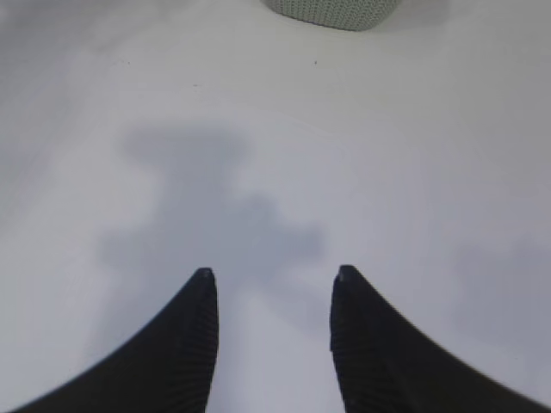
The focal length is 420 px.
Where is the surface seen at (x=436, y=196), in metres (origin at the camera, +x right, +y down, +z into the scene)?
(0.131, 0.005, 0.350)

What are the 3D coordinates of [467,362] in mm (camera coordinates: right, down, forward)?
(139, 126, 311)

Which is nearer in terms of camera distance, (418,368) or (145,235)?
(418,368)

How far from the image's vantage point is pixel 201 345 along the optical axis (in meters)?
0.095

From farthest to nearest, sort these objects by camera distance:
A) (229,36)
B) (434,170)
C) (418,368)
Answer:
(229,36)
(434,170)
(418,368)

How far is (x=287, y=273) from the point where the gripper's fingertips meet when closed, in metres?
0.206

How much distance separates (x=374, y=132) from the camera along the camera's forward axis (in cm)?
36.6

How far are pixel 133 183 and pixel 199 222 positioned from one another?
0.204 ft

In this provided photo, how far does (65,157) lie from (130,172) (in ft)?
0.176

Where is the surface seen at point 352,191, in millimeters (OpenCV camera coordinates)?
(62, 1, 347)

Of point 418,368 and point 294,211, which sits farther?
point 294,211

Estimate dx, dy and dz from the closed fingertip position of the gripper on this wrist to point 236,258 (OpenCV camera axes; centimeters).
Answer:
(-3.0, 2.7, 20.3)

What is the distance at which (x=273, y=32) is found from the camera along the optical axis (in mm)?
393

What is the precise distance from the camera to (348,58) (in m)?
0.389

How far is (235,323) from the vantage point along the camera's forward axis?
0.309m

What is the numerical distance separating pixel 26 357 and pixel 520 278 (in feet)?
1.208

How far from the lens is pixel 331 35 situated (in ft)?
1.298

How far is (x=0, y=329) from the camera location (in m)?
0.299

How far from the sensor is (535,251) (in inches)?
13.39

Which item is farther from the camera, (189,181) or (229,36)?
(229,36)

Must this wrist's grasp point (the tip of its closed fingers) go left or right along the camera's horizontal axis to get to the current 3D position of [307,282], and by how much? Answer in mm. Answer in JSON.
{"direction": "right", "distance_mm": 25}

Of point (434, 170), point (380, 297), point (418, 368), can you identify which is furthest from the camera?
point (434, 170)

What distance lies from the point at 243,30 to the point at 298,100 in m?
0.087

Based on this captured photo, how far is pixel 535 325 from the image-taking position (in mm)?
322

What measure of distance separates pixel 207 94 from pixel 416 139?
7.30 inches

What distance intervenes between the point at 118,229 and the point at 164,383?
0.279 meters

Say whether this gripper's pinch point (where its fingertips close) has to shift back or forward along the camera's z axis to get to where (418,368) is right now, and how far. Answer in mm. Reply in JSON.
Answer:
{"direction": "back", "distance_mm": 50}
